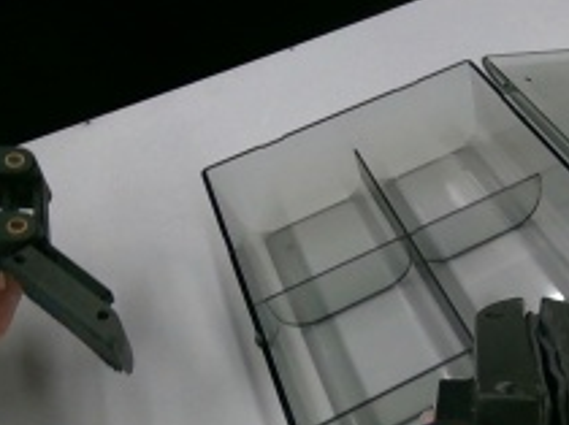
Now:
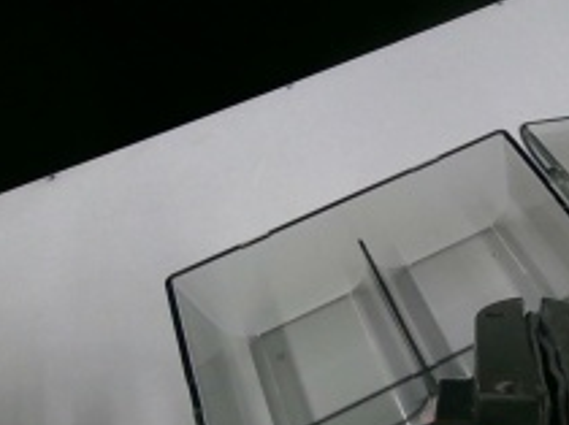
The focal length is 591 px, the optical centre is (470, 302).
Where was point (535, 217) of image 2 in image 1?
[495, 132]
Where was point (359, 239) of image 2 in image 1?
[354, 149]
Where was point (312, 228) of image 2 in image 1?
[318, 135]
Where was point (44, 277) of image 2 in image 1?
[87, 198]
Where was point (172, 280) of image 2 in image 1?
[206, 171]
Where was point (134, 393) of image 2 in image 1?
[169, 279]
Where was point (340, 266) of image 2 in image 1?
[336, 178]
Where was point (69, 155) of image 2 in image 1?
[97, 110]
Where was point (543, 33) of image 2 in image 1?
[508, 2]
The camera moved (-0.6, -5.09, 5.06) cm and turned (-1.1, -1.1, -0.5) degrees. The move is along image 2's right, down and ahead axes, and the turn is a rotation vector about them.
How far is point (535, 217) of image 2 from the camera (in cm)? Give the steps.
In image 1: (495, 132)
Lens distortion: small
With the camera's turn undone = (495, 132) rotated by (1.1, 1.1, 0.5) degrees = (508, 120)
Disparity in y = 120 - 217 = -97 px
Pixels from centre = 120 - 302 = -182 px
Depth = (focal length * move down - pixels from centre * move ahead) / disparity = (591 * (-5.09) - (-182) * 5.06) / (-97) = (-3008.19 - (-920.92)) / (-97) = -2087.27 / (-97) = 21.5 cm
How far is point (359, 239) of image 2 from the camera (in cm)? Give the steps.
In image 1: (354, 149)
Lens distortion: small
With the camera's turn undone = (354, 149) rotated by (1.1, 1.1, 0.5) degrees = (367, 136)
Disparity in y = 136 - 239 = -103 px
Pixels from centre = 136 - 302 = -166 px
Depth = (focal length * move down - pixels from centre * move ahead) / disparity = (591 * (-5.09) - (-166) * 5.06) / (-103) = (-3008.19 - (-839.96)) / (-103) = -2168.23 / (-103) = 21.1 cm
